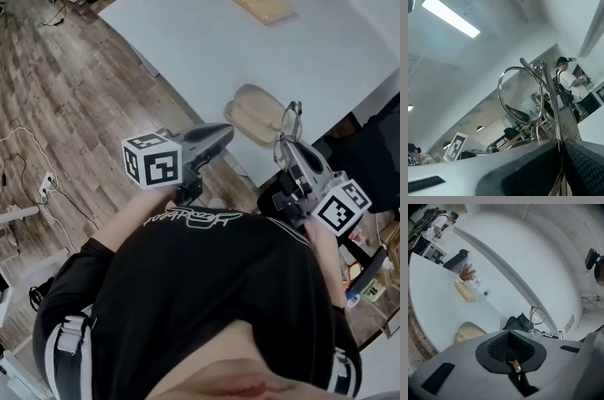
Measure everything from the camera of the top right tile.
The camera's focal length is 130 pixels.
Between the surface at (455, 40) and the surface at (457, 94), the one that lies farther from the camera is the surface at (457, 94).
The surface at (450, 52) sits 3.33 m from the camera.
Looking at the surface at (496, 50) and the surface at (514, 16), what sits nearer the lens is the surface at (514, 16).
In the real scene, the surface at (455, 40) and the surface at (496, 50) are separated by 1.03 m, point to point.
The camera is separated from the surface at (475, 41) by 3.36 m.
